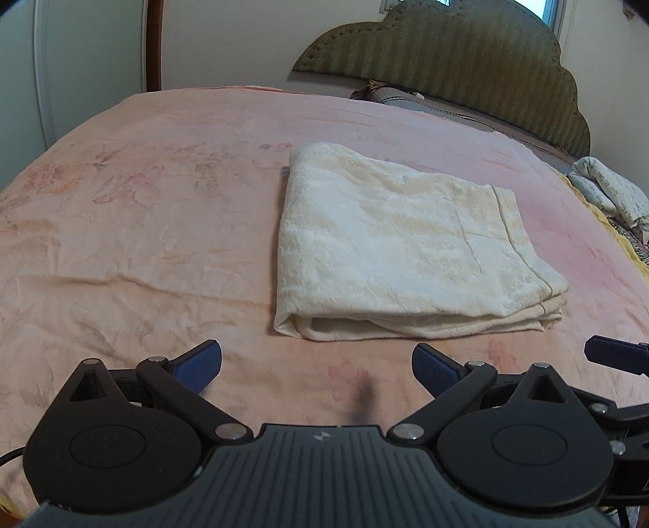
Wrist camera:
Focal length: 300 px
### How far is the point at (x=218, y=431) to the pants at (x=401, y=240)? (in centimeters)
23.7

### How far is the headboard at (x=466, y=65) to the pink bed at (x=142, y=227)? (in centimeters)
174.6

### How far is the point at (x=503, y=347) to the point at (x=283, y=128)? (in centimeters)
48.6

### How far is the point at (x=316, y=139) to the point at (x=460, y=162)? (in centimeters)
28.8

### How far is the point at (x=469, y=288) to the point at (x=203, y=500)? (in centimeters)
24.4

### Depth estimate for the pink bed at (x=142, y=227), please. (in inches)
10.2

